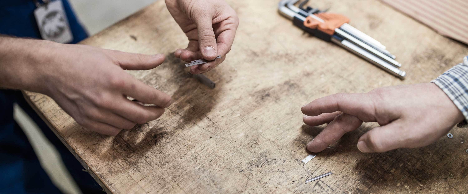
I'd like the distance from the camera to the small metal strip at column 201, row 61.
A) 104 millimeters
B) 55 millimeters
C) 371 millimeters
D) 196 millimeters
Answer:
C)
